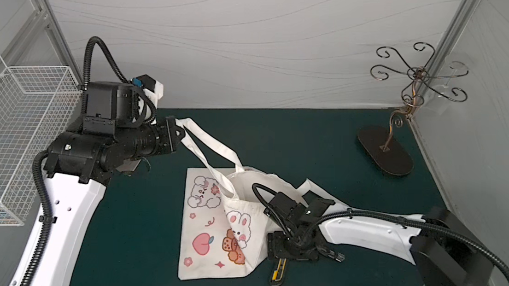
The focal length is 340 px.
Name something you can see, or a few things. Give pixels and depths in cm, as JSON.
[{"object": "copper jewelry stand black base", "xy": [374, 141], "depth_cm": 111.1}]
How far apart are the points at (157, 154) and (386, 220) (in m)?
0.404
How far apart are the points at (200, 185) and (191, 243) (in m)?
0.189
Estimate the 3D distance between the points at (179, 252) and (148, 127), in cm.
44.0
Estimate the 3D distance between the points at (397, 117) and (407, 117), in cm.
29.2
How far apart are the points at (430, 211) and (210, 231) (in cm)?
56.9
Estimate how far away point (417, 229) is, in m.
0.495
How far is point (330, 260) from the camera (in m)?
0.885
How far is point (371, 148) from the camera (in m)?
1.112
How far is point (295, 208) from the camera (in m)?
0.713
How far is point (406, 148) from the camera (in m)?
1.107
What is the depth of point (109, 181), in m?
0.483
